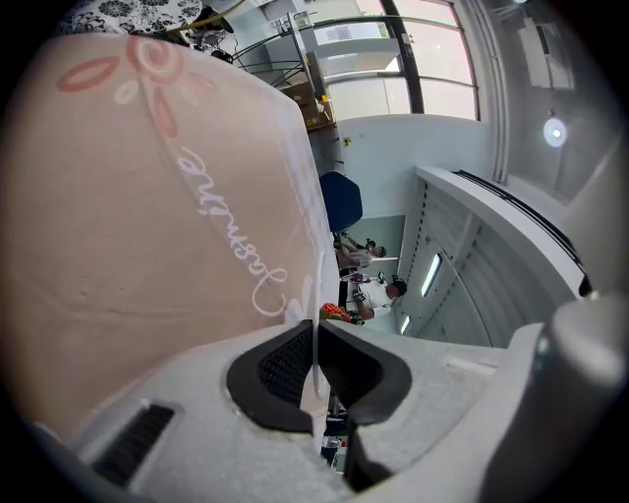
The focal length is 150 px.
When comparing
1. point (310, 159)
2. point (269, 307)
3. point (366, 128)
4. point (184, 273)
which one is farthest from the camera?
point (366, 128)

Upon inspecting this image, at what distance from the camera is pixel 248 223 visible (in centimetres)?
12.1

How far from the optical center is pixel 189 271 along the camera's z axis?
0.067 m

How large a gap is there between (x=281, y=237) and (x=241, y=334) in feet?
0.375

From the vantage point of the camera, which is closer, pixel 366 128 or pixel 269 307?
pixel 269 307

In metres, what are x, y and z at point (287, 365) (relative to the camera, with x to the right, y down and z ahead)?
(-0.015, 0.066, 0.069)

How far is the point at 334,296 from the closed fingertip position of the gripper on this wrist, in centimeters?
41.2

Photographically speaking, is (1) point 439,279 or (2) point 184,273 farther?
(1) point 439,279

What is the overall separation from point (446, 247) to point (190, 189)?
3.537 m

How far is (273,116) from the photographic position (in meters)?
0.163

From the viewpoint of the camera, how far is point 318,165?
290.8 centimetres

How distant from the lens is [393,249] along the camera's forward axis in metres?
4.059

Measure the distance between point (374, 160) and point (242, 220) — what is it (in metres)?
3.525

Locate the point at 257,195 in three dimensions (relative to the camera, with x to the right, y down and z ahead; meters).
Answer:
(-0.056, -0.052, 0.137)

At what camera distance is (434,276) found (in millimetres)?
2375

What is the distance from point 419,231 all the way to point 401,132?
8.429ft

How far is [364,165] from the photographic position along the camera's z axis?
289.2 cm

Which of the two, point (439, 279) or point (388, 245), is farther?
point (388, 245)

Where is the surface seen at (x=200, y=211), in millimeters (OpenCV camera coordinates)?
(-70, -22, 77)

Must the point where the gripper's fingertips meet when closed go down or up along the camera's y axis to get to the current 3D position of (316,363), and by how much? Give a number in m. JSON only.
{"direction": "down", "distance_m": 0.033}

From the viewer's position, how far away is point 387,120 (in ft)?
7.300

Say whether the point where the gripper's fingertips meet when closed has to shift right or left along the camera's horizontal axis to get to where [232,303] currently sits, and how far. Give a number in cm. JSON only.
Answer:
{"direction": "left", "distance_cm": 6.7}

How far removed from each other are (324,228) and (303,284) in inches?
9.25

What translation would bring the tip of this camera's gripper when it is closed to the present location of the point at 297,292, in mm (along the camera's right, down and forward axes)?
(-33, 10, 97)

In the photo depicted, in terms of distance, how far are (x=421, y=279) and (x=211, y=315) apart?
4.693 metres

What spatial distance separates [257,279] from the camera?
4.99 inches

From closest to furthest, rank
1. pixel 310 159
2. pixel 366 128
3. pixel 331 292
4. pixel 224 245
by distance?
pixel 224 245 → pixel 310 159 → pixel 331 292 → pixel 366 128
